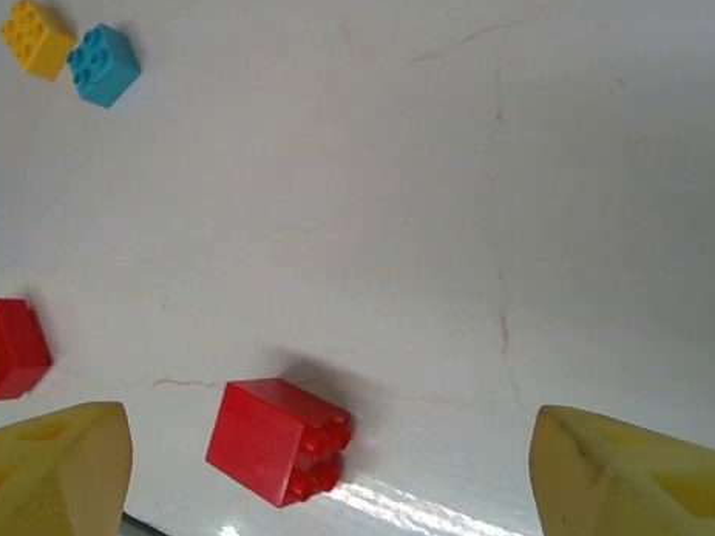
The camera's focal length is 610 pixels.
Prompt: Can you estimate how far the small blue brick located at column 105, row 64 is from the yellow brick located at column 37, row 36?
Response: 0.072 m

Prompt: open gripper how much for the red brick located at column 281, row 437?
Response: 0.050 m

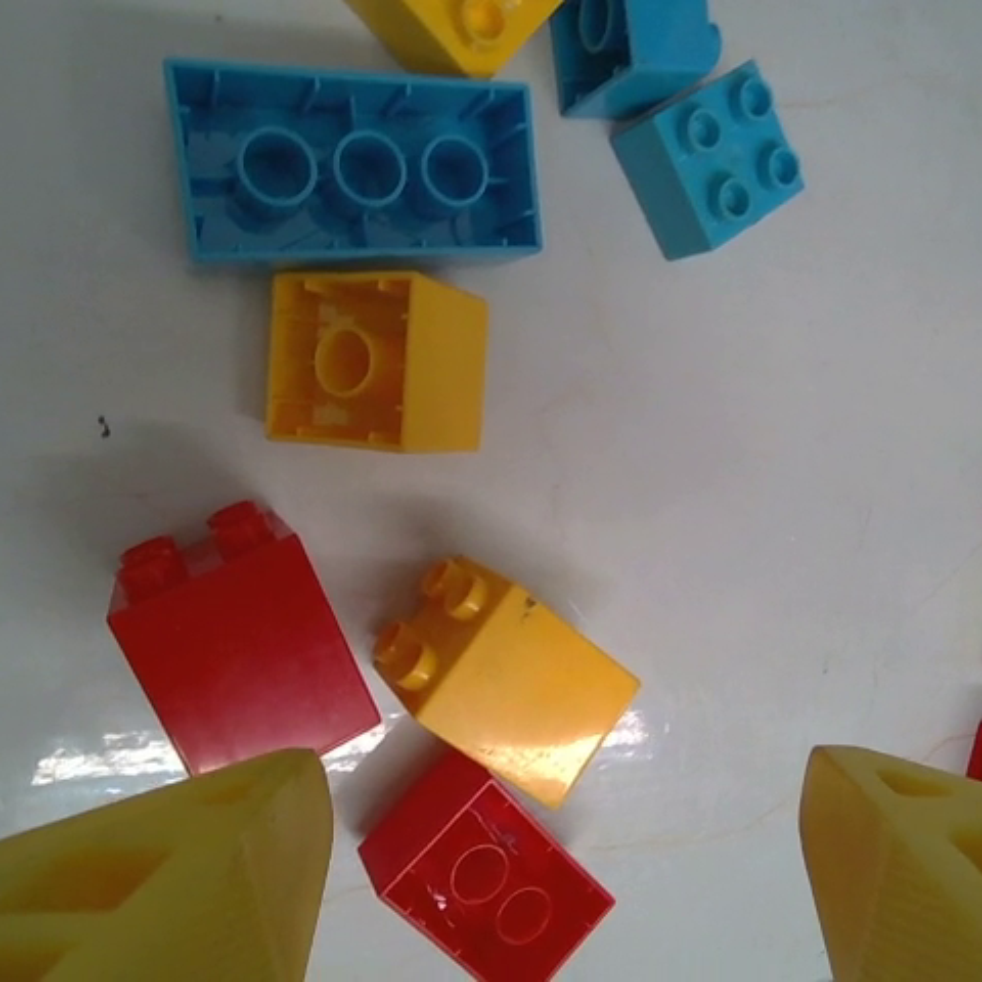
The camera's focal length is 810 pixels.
Prompt: Can you estimate how far the yellow brick located at column 504, row 676 is from the red brick located at column 485, row 880?
Response: 0.047 m

Prompt: open gripper how much for the yellow brick located at column 504, row 676?
Response: 0.032 m

